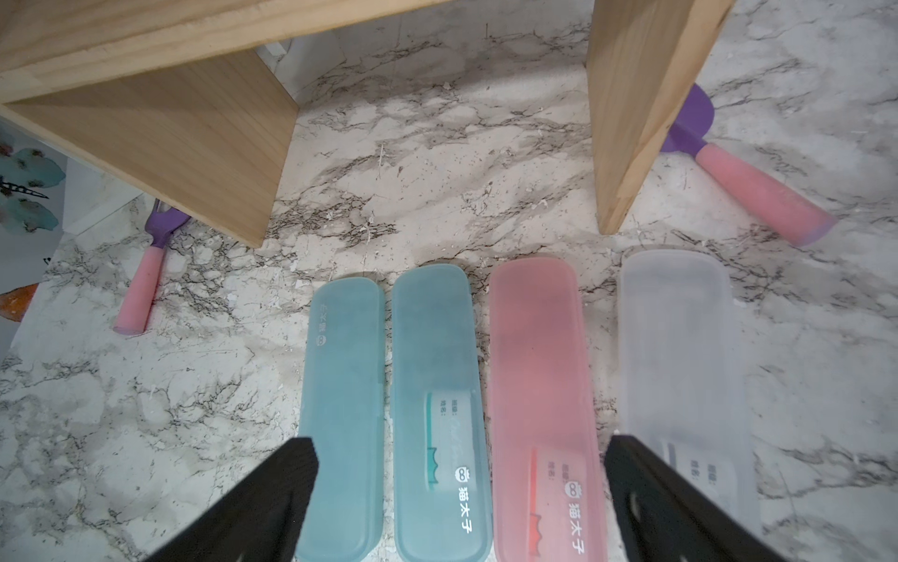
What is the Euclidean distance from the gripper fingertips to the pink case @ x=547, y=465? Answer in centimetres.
About 17 centimetres from the pink case @ x=547, y=465.
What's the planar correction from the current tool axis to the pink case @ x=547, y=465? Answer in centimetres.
The alignment correction needed for the pink case @ x=547, y=465 in the tool frame is 7 centimetres right and 13 centimetres down.
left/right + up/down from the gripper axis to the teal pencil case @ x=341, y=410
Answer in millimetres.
The gripper should go 98 millimetres left and 133 millimetres down.
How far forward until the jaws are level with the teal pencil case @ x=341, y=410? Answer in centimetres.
The teal pencil case @ x=341, y=410: 14 centimetres.
